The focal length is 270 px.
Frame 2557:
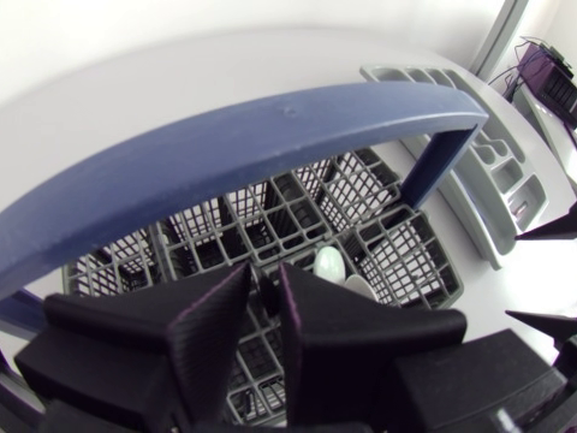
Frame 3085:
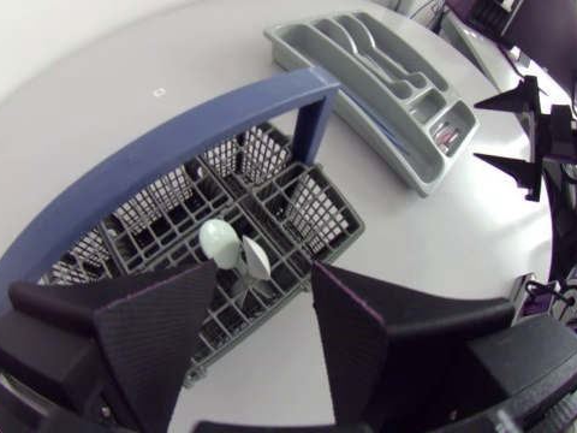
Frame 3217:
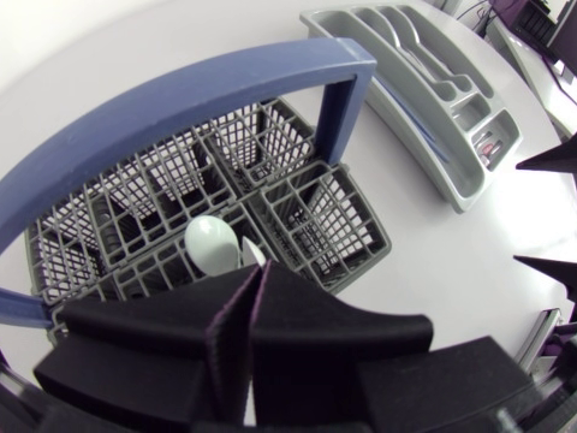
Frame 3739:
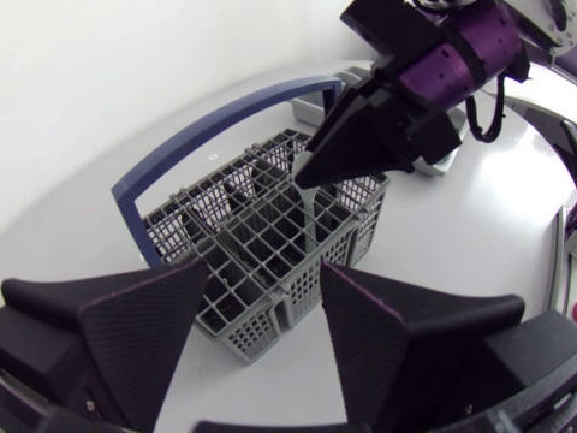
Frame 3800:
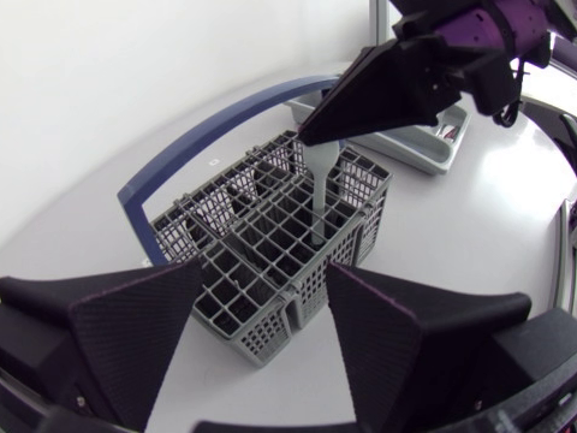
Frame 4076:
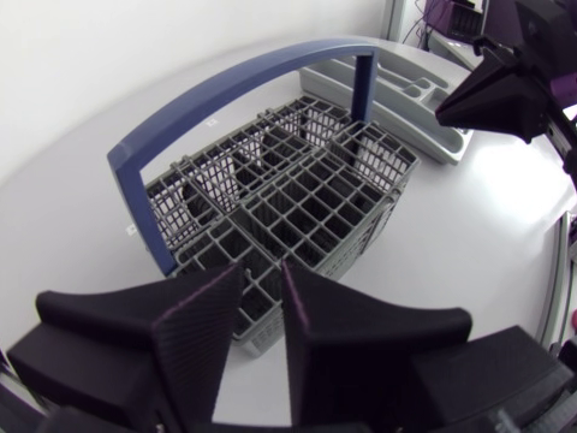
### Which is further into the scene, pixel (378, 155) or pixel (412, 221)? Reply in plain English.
It would be pixel (412, 221).

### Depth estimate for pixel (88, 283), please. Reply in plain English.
I'd say 26.7 centimetres.

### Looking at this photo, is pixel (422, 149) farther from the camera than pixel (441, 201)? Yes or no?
yes

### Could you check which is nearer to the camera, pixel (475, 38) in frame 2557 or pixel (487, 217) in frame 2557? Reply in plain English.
Pixel (487, 217) in frame 2557, it seems.

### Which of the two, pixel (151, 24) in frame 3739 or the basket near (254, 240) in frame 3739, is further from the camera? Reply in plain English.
Pixel (151, 24) in frame 3739, by depth.

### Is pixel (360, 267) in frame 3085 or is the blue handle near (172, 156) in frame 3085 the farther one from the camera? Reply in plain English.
Pixel (360, 267) in frame 3085, I'd say.

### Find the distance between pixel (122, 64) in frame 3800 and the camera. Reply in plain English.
About 47.9 centimetres.

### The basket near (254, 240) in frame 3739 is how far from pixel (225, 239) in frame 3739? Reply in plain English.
They're about 2.6 centimetres apart.

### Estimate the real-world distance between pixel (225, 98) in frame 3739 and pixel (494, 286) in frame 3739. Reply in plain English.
Around 74.2 centimetres.

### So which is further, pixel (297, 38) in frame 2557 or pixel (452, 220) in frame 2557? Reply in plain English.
Pixel (297, 38) in frame 2557 lies farther out.

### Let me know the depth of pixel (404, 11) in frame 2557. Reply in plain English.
59.7 centimetres from the camera.

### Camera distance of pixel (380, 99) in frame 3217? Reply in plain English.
It's 30.1 centimetres away.

